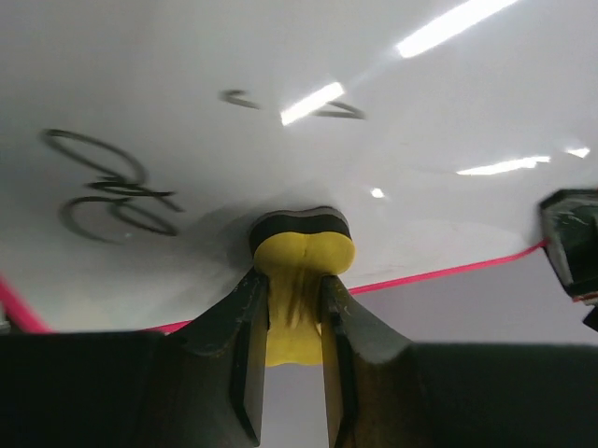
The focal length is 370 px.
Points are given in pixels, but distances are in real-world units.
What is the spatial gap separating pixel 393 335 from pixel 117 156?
0.312 ft

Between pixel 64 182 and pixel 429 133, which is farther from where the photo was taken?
pixel 429 133

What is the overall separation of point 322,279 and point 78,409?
10.0 centimetres

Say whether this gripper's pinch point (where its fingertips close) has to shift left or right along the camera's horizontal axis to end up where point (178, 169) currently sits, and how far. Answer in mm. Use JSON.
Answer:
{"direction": "left", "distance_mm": 38}

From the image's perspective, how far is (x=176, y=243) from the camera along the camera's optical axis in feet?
0.469

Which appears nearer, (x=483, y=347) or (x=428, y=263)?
(x=483, y=347)

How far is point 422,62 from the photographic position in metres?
0.118

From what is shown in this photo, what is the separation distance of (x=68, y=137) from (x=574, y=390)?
122 millimetres

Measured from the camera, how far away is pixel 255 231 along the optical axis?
0.443ft

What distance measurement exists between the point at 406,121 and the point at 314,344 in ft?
0.307

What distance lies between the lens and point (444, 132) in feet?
0.457

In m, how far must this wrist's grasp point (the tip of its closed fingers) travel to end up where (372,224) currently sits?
0.043

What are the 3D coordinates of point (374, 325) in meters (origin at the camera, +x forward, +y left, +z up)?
(0.087, -0.018, -0.023)

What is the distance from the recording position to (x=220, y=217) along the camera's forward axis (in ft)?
0.456

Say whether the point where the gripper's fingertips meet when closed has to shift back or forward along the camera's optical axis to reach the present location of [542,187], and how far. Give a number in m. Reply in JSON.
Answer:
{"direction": "forward", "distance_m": 0.030}

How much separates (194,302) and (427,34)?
14.4cm

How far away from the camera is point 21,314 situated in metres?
0.145

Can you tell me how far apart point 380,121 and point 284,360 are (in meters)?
0.101

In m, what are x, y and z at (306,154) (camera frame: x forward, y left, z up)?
(0.129, -0.002, 0.026)

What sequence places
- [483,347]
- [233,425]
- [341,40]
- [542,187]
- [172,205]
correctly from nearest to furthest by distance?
[483,347] < [233,425] < [341,40] < [172,205] < [542,187]

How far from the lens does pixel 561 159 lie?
16.9cm

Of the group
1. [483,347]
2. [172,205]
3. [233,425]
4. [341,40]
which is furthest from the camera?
[172,205]

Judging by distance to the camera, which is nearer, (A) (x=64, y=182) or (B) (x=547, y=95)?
(A) (x=64, y=182)

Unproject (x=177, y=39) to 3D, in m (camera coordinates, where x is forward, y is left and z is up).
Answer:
(0.095, 0.032, 0.049)

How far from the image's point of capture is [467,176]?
160mm

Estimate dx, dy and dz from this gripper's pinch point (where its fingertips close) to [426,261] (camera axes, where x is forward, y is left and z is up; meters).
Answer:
(0.048, -0.070, 0.001)

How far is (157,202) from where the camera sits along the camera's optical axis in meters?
0.127
